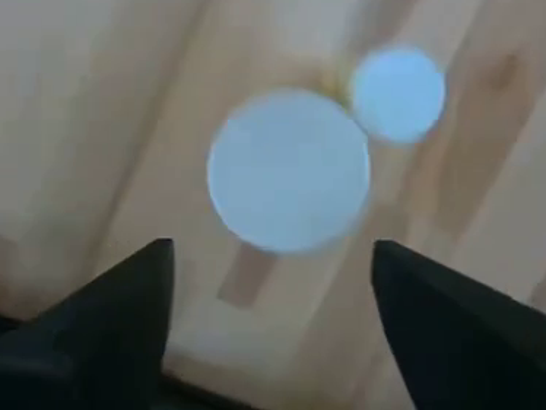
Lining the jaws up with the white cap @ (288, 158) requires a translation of 0.5cm right and 1.7cm up.
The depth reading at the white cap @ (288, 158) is 12.5cm.
